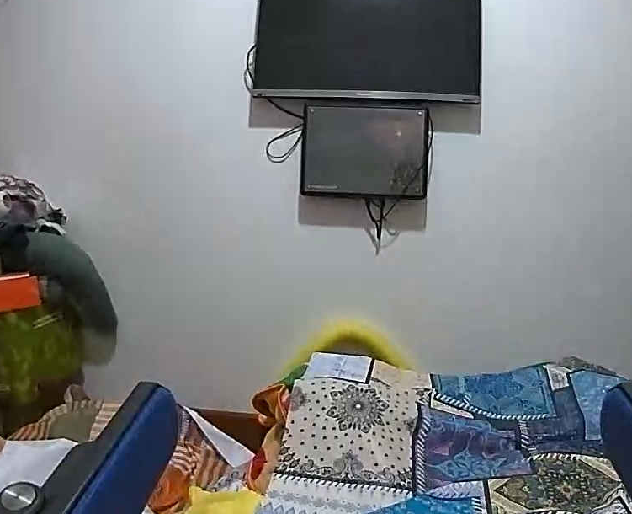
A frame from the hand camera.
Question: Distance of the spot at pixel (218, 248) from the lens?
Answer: 175.0cm

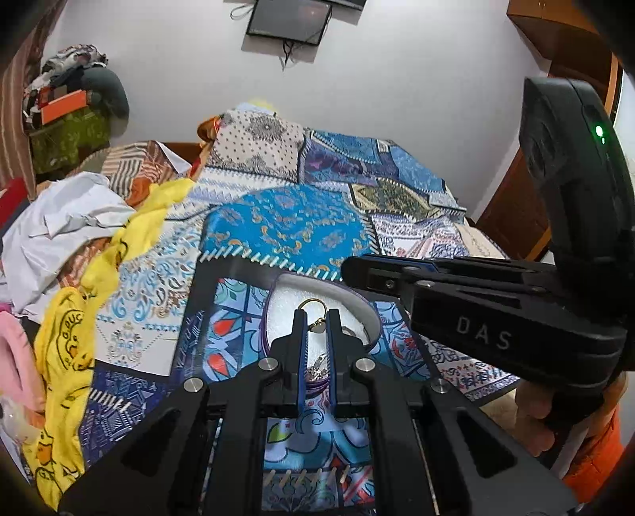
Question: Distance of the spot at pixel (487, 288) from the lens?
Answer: 7.6cm

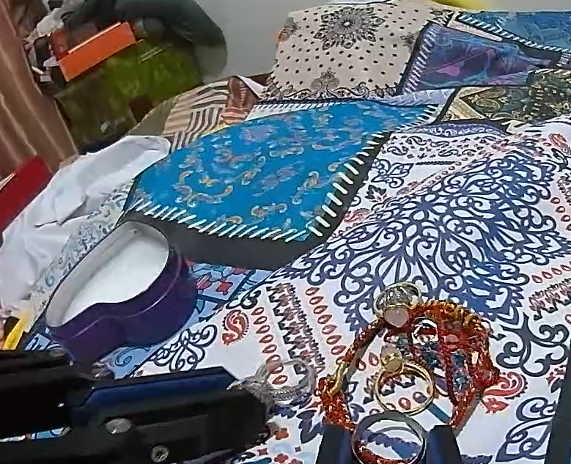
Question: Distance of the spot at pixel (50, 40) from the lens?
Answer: 153.8cm

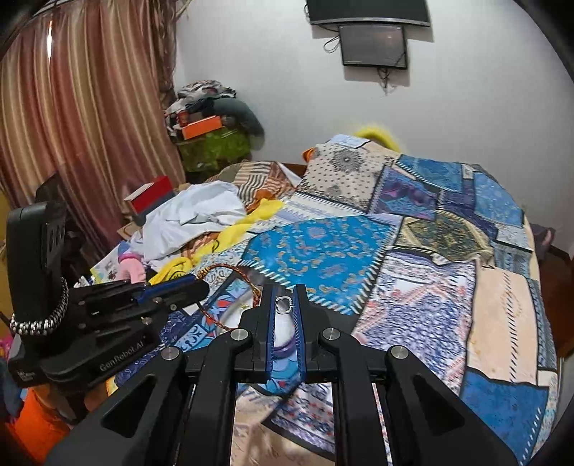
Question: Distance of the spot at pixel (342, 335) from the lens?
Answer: 7.8cm

